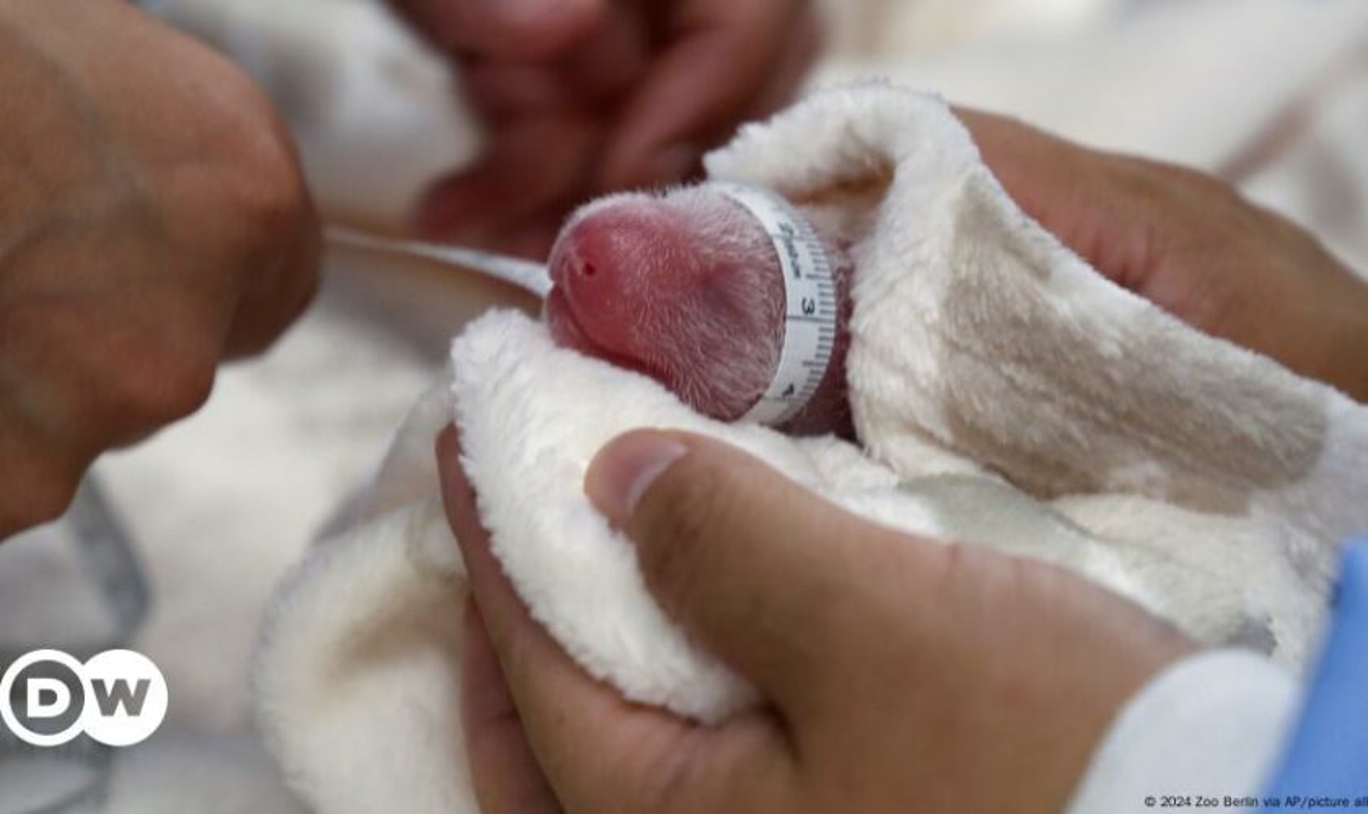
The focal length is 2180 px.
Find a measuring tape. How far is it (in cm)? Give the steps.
Pixel: (797, 303)
Edge pixels: (774, 192), (797, 414)
Size in pixels = √((797 − 774)² + (414 − 192)²) = 223 px
Physical size ≈ 2.9 cm
Distance = focal length × physical size / size in pixels = 2180 × 2.9 / 223 = 28.3 cm
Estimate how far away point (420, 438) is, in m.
0.30
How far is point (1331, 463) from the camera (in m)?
0.28
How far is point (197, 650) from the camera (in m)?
0.36
